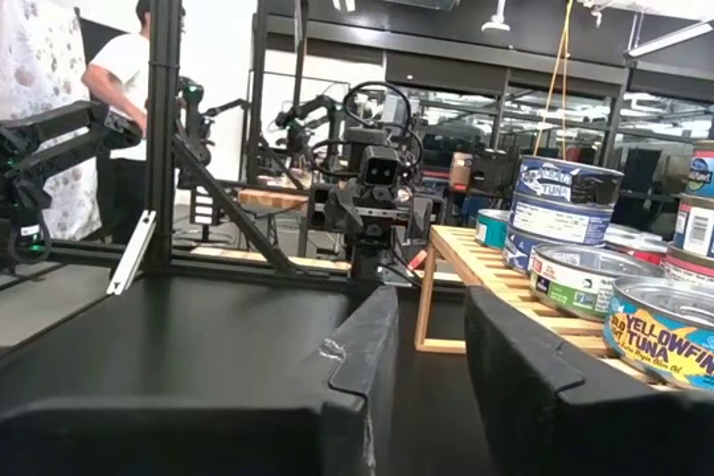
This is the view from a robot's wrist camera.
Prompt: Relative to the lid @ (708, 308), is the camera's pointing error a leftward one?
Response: Yes

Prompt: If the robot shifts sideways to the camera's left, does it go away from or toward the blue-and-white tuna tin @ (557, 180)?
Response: Away from

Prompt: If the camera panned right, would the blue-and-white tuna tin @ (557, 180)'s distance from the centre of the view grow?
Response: No

